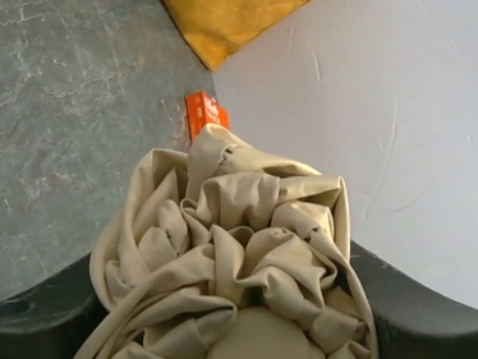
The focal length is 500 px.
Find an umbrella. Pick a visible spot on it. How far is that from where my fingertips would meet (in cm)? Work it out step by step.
Where the fingertips would meet: pixel (233, 217), depth ≈ 14.9 cm
Umbrella: pixel (230, 266), depth ≈ 8.4 cm
Ahead = object depth - fingertip depth = 8.4 - 14.9 = -6.5 cm
Right of the fingertips ≈ 0.0 cm
Down from the fingertips ≈ 0.0 cm
Total distance = sqrt(ahead^2 + right^2 + down^2) = sqrt((-6.5)^2 + 0.0^2 + 0.0^2) = 6.5 cm
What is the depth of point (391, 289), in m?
0.084
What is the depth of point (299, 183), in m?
0.100
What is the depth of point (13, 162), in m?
0.320
